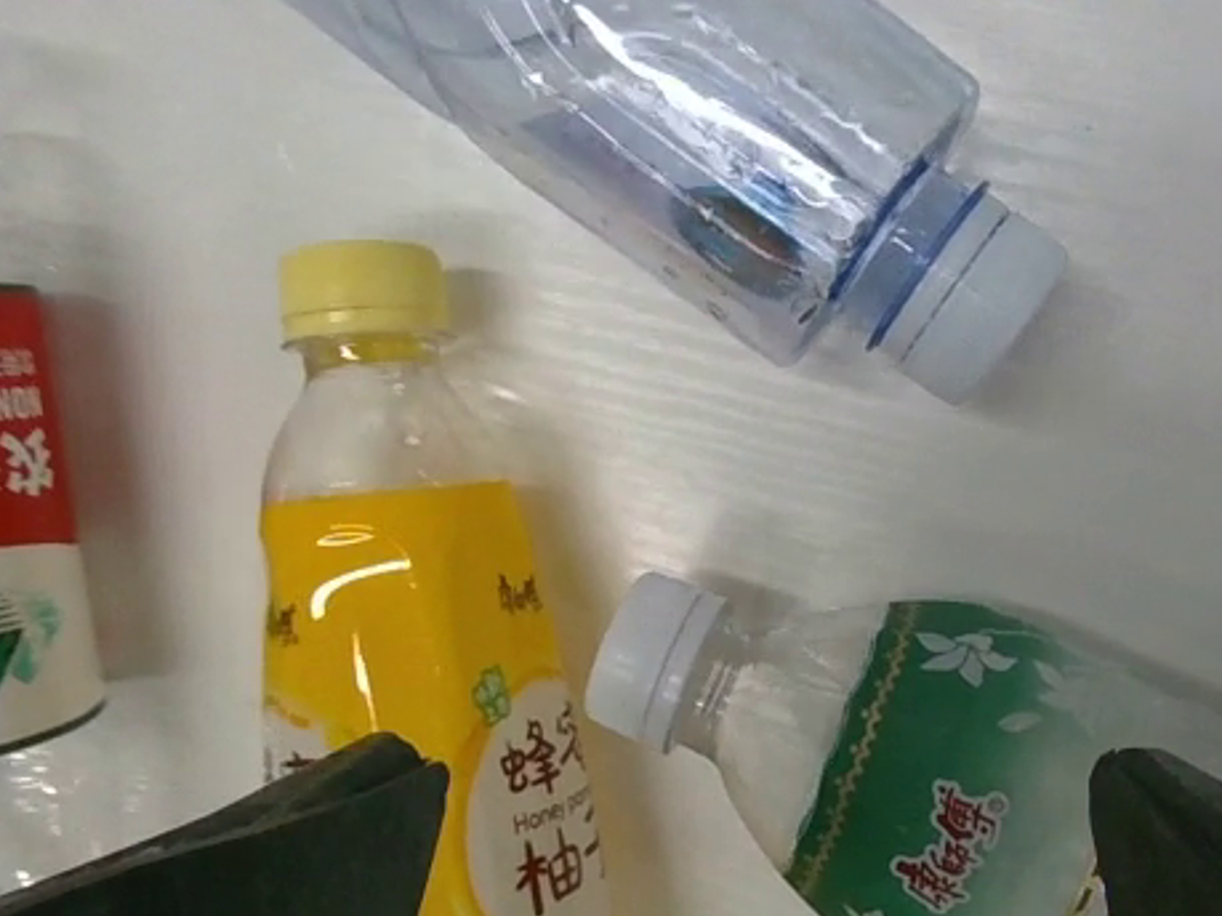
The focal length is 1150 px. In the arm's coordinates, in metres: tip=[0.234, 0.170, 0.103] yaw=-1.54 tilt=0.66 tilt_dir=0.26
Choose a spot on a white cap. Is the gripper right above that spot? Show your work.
White cap: pixel (666, 616)
Spot straight below the gripper: (819, 650)
Error right in the picture ≈ -0.026 m
Error up in the picture ≈ 0.006 m
Picture right, in the arm's axes = (cos(yaw), sin(yaw)) = (cos(-1.54), sin(-1.54)) = (0.031, -1.000)
Picture up, in the arm's axes = (-sin(yaw), cos(yaw)) = (1.000, 0.031)
Move = error right × picture right + error up × picture up = -0.026 × (0.031, -1.000) + 0.006 × (1.000, 0.031) = (0.005, 0.026) m
Goal = tip + move = (0.234, 0.170) + (0.005, 0.026) = (0.239, 0.196) m
Length of the move = √(0.005² + 0.026²) = 0.026 m
Lined up (within 0.02 m)? 0.026 ≥ 0.02, so no
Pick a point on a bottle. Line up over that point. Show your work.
Bottle: pixel (728, 118)
Spot straight below the gripper: (819, 650)
Error right in the picture ≈ -0.018 m
Error up in the picture ≈ 0.090 m
Picture right, in the arm's axes = (cos(yaw), sin(yaw)) = (cos(-1.54), sin(-1.54)) = (0.031, -1.000)
Picture up, in the arm's axes = (-sin(yaw), cos(yaw)) = (1.000, 0.031)
Move = error right × picture right + error up × picture up = -0.018 × (0.031, -1.000) + 0.090 × (1.000, 0.031) = (0.089, 0.021) m
Goal = tip + move = (0.234, 0.170) + (0.089, 0.021) = (0.323, 0.191) m
Length of the move = √(0.089² + 0.021²) = 0.091 m
Lined up before moving (within 0.02 m)? 0.091 ≥ 0.02, so no
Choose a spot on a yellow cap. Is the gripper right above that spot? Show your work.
Yellow cap: pixel (360, 288)
Spot straight below the gripper: (819, 650)
Error right in the picture ≈ -0.085 m
Error up in the picture ≈ 0.062 m
Picture right, in the arm's axes = (cos(yaw), sin(yaw)) = (cos(-1.54), sin(-1.54)) = (0.031, -1.000)
Picture up, in the arm's axes = (-sin(yaw), cos(yaw)) = (1.000, 0.031)
Move = error right × picture right + error up × picture up = -0.085 × (0.031, -1.000) + 0.062 × (1.000, 0.031) = (0.059, 0.087) m
Goal = tip + move = (0.234, 0.170) + (0.059, 0.087) = (0.293, 0.257) m
Length of the move = √(0.059² + 0.087²) = 0.105 m
Lined up (within 0.02 m)? 0.105 ≥ 0.02, so no
